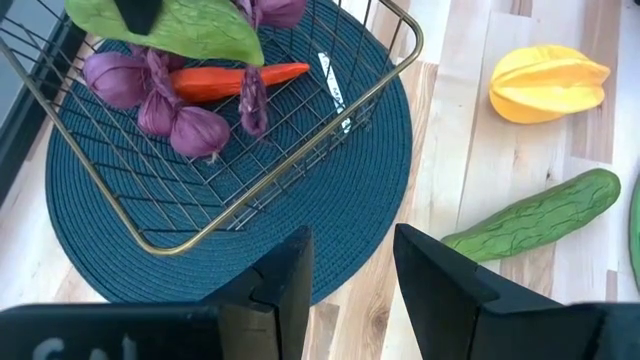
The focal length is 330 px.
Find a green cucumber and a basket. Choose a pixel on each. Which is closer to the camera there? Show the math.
Green cucumber: at (550, 214), depth ≈ 26.7 cm
Basket: at (198, 215), depth ≈ 31.5 cm
Comparison: 26.7 < 31.5
Answer: green cucumber
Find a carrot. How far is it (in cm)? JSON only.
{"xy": [203, 84], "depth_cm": 31.1}
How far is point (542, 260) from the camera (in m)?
0.29
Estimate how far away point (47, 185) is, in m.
0.33
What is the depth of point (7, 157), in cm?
33.0
